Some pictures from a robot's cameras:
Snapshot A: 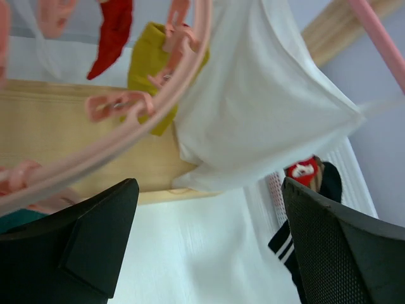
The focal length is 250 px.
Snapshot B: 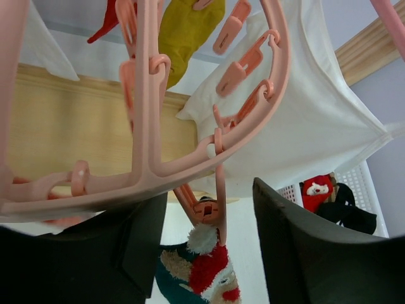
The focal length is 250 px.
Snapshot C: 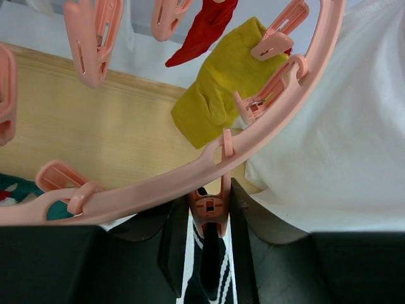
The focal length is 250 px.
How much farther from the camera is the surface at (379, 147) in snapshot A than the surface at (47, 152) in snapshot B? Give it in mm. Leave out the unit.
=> 310
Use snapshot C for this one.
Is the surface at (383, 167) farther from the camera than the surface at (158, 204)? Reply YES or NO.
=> YES
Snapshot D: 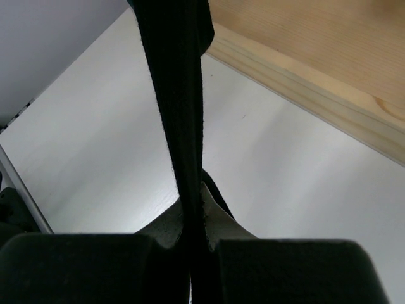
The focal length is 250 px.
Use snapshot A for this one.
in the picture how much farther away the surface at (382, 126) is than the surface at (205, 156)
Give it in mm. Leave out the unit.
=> 251
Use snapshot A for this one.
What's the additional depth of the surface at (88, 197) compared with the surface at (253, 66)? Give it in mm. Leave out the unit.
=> 147
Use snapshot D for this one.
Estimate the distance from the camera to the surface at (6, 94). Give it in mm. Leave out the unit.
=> 486
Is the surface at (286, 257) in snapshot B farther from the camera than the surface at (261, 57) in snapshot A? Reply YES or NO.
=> NO
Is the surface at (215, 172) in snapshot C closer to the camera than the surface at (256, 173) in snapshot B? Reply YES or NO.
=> YES
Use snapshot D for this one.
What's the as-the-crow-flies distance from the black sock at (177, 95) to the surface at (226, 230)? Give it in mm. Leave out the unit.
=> 46
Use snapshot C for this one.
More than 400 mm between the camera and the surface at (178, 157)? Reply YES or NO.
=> YES
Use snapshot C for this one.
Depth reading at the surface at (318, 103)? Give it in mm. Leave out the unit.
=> 321
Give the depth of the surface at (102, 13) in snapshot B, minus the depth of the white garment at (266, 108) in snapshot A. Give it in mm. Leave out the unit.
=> 223
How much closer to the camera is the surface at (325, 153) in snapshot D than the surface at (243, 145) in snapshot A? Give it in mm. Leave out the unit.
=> 135
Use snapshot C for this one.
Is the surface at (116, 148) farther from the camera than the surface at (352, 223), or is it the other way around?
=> surface at (116, 148)
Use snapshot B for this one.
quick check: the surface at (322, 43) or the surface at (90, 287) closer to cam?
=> surface at (90, 287)
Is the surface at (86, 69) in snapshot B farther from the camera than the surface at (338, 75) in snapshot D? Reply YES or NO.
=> YES
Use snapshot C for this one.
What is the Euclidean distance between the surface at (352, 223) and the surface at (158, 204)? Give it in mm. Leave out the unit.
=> 264
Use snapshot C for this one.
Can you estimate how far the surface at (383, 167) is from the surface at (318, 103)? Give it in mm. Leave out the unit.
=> 111
